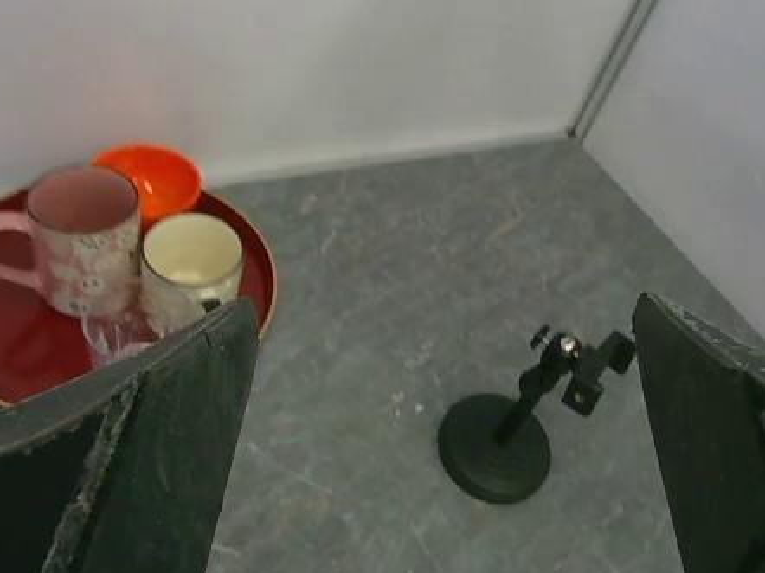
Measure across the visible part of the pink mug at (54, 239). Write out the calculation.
Real span: about 12.3 cm
Edge pixels: (54, 172), (54, 307)
Span in pixels = 307 - 172 = 135 px
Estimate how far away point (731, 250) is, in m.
0.964
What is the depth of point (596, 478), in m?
0.672
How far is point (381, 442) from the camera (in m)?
0.631
